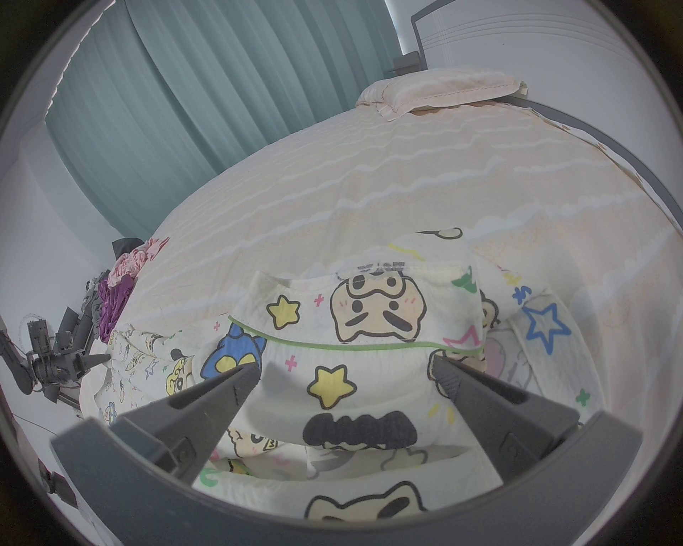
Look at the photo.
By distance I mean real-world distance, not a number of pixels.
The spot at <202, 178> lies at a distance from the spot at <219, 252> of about 159.3 cm.
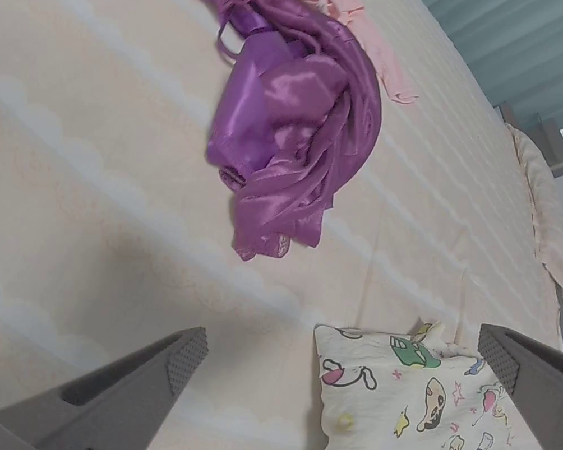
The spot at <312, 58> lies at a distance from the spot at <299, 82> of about 2.7 cm.
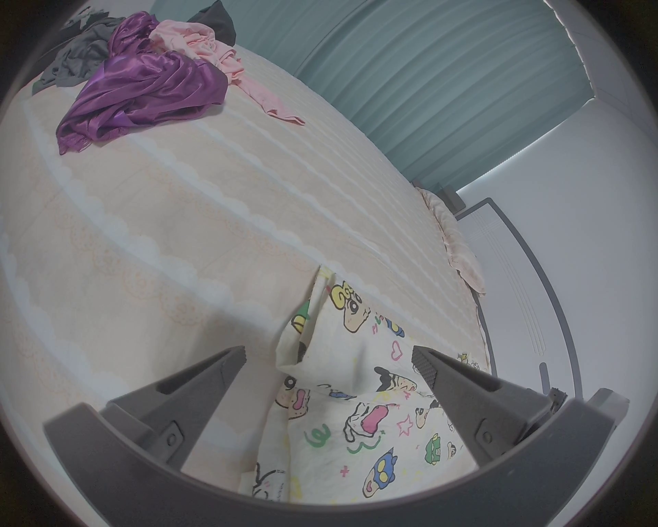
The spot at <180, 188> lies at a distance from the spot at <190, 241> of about 5.1 cm.
